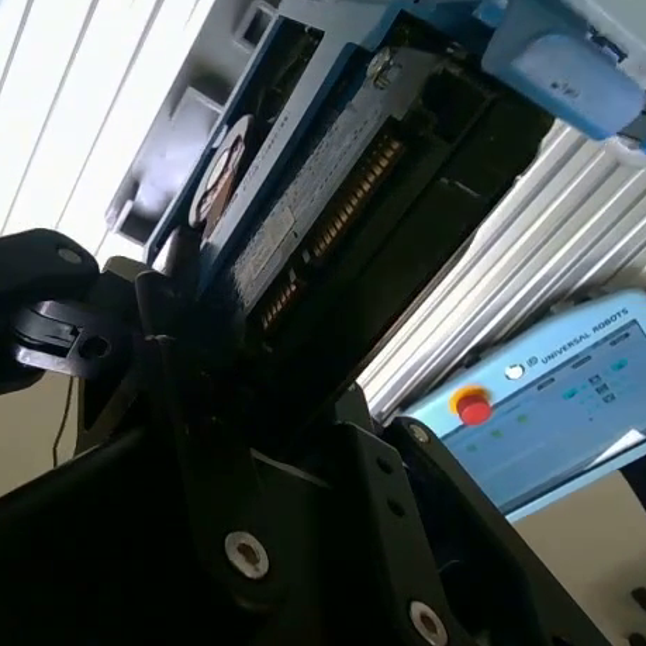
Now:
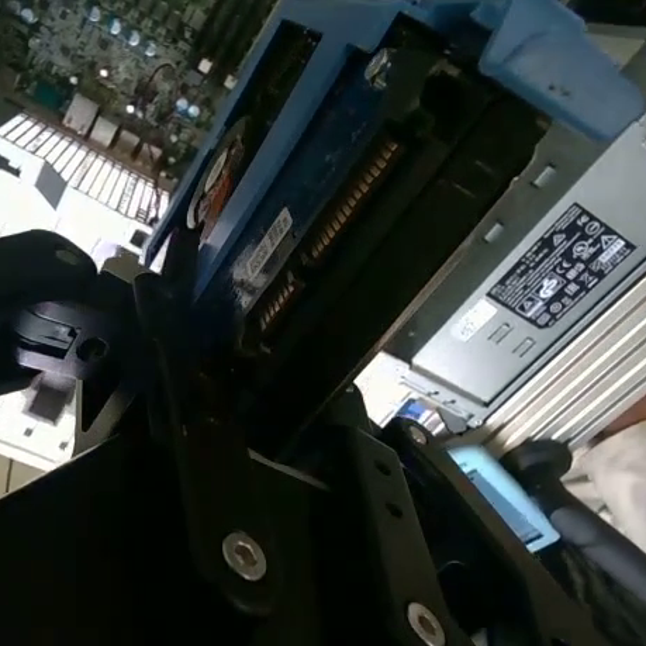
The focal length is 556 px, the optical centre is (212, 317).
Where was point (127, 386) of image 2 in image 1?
on the gripper
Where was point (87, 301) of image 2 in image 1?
on the gripper
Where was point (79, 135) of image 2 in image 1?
out of view
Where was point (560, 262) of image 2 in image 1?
out of view
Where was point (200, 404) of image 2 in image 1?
on the gripper
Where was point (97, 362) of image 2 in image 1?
on the gripper
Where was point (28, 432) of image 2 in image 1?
hidden
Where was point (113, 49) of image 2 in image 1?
out of view
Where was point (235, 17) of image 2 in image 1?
out of view
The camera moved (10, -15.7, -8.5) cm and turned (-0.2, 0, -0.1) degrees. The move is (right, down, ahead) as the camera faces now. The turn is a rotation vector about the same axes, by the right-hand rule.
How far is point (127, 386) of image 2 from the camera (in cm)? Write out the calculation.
In image 1: it moves with the camera, so can't triangulate
Estimated depth ≈ 9.6 cm
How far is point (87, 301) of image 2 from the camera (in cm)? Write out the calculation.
In image 1: it moves with the camera, so can't triangulate
Estimated depth ≈ 10.0 cm
